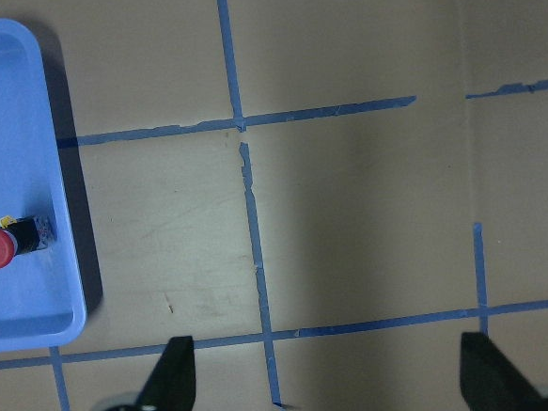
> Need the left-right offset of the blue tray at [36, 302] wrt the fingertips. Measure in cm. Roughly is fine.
left 29 centimeters
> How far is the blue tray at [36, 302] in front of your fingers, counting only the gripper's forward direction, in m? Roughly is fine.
~0.31 meters
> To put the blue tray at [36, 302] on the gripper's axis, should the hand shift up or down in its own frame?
down
